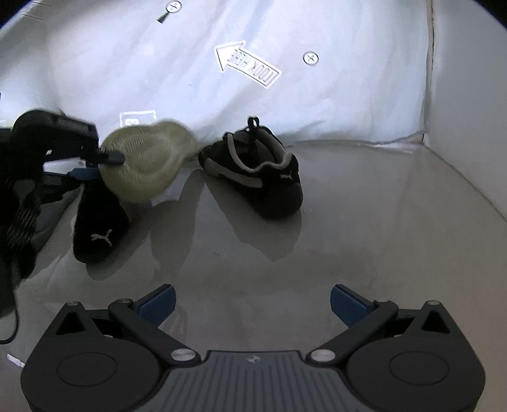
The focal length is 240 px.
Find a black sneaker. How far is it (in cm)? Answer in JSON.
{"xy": [250, 157], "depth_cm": 29.2}
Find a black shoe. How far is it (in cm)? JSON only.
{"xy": [101, 226], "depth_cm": 28.2}
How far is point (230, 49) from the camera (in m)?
0.345
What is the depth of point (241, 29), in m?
0.318
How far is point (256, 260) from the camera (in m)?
0.262
